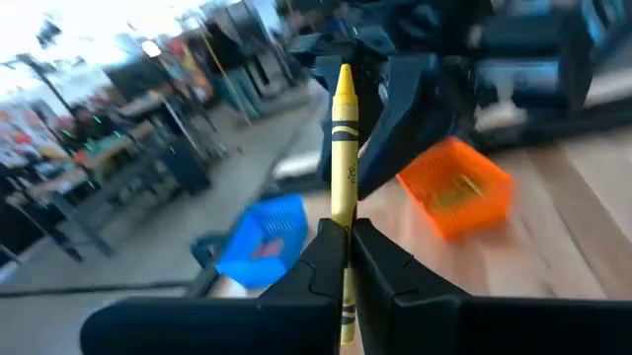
For this image, determine the depth of the yellow crayon at pixel (342, 138). I need it in m. No need to be exact.
0.10 metres.
Does the spot at pixel (209, 275) appear closer to the camera than the spot at pixel (519, 77) in this picture?
No.
How much farther into the scene does the spot at pixel (127, 201) lie than the spot at pixel (510, 98)? I need it in m. No need to be exact.
3.46 metres.
Is it the spot at pixel (563, 317) or the spot at pixel (452, 268) that's farther from the camera?
The spot at pixel (452, 268).
Please determine how far apart the spot at pixel (369, 123) and the yellow crayon at pixel (342, 138) are. I need it in m. No need to be exact.
0.12 metres.
What's the range from the camera to the spot at pixel (369, 123)? I need it in m. No need to be exact.
0.22 metres.
